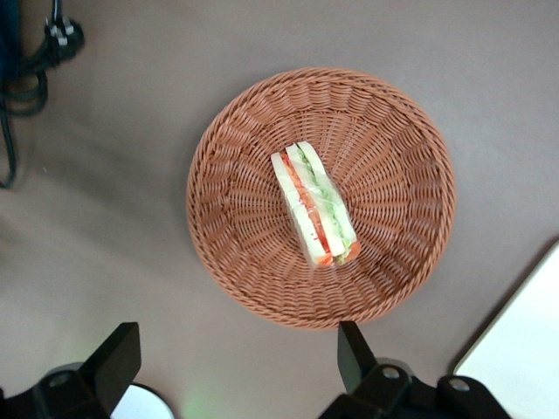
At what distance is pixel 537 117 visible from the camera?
1.251 feet

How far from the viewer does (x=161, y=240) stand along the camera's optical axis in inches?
17.71

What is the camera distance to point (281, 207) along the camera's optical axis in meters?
0.412

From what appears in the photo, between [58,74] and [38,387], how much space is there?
42.0 centimetres

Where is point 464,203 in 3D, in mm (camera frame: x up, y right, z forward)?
(12, 223, 412)

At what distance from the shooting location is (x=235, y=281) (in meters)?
0.406

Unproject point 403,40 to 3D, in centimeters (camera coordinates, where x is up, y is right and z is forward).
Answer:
(19.0, 13.3, 36.9)

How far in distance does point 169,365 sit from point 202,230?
0.252m

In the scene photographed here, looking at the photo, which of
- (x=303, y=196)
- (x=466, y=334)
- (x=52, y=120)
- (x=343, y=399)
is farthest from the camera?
(x=466, y=334)

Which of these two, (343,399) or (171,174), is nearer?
(343,399)

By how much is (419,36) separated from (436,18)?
23 mm

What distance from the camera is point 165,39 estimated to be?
1.257 feet

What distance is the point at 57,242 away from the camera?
460mm

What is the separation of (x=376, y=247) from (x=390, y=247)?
18mm

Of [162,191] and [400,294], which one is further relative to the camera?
[162,191]

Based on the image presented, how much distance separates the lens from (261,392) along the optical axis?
0.506 m

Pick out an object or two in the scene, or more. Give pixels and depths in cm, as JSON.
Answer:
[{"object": "basket", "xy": [393, 175], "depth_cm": 39.6}, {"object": "sandwich", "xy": [313, 205], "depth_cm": 32.9}]

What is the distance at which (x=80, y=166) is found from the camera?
0.429m
